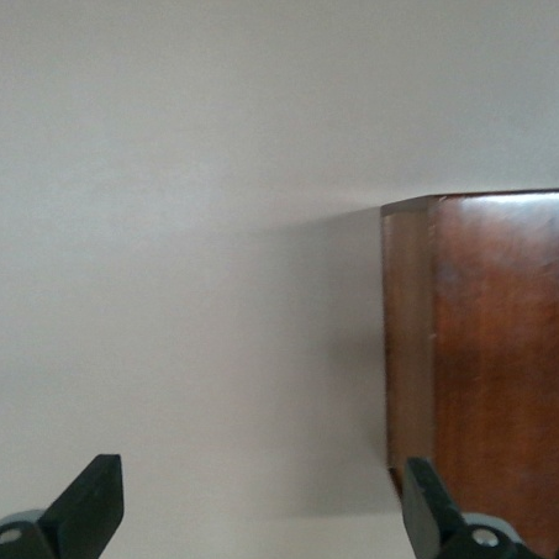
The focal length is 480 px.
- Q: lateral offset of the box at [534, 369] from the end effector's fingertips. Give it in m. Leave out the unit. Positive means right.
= +0.211
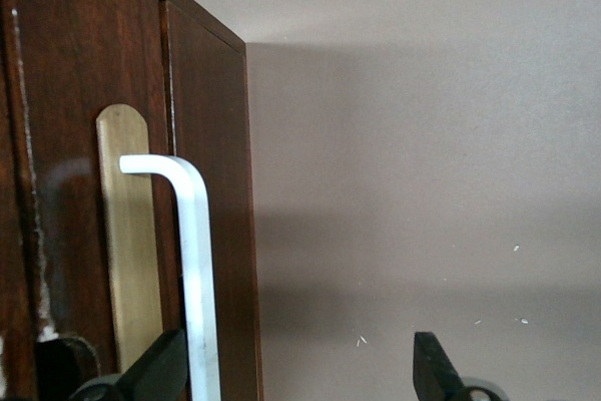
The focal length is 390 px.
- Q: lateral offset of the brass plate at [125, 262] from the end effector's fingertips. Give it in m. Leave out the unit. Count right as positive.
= -0.070
